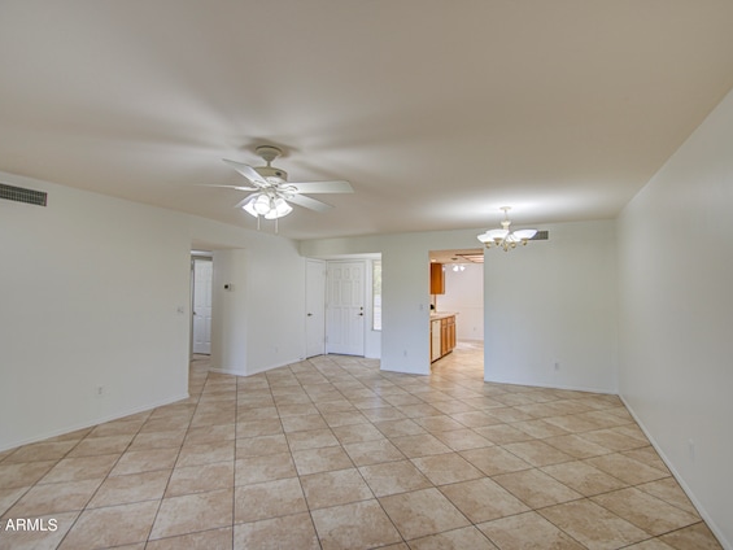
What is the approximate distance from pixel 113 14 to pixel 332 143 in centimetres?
131

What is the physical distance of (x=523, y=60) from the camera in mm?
1569

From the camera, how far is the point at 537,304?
5.40 m

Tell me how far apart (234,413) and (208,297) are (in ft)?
13.9

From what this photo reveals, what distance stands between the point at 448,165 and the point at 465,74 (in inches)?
47.8

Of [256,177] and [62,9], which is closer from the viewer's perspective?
[62,9]

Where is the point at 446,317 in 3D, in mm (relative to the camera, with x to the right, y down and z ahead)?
(1787, 927, 7802)

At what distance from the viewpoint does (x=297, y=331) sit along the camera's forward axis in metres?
7.28

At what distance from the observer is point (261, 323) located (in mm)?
6360

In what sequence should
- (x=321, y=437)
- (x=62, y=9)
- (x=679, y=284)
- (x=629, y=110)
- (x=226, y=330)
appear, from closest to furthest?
(x=62, y=9) < (x=629, y=110) < (x=679, y=284) < (x=321, y=437) < (x=226, y=330)

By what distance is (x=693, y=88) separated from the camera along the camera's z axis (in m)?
1.76

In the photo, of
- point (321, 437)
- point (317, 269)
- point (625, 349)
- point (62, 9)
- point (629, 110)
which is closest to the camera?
point (62, 9)

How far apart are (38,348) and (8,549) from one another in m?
2.02

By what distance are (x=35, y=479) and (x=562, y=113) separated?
4475mm

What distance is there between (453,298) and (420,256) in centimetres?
518

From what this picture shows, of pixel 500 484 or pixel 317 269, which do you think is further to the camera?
pixel 317 269

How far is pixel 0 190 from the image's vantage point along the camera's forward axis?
10.9 feet

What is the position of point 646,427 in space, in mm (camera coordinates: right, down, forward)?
(2795, 1517, 3449)

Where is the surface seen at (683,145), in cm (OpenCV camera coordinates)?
(221, -90, 241)

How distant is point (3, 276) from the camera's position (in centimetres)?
334

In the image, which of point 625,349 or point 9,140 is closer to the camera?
point 9,140

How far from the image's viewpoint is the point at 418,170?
301 cm

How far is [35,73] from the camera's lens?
70.4 inches
